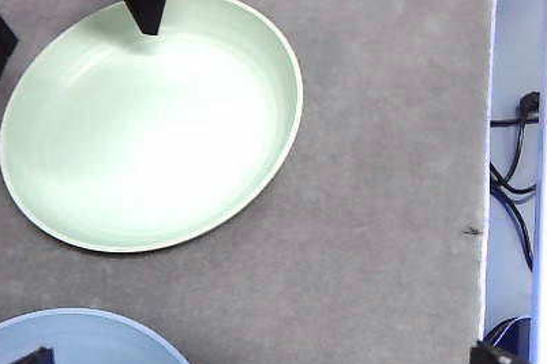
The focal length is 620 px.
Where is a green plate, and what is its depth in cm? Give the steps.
Location: (139, 138)
Edges: (0, 155), (301, 91)
Size in pixels = sqrt((301 - 0)^2 + (155 - 91)^2) = 308 px
Real size: about 20.0 cm
Depth = focal length * real size / size in pixels = 620 * 20.0 / 308 = 40.3 cm
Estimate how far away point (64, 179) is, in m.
0.41
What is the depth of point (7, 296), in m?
0.39
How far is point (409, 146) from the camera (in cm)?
38.2
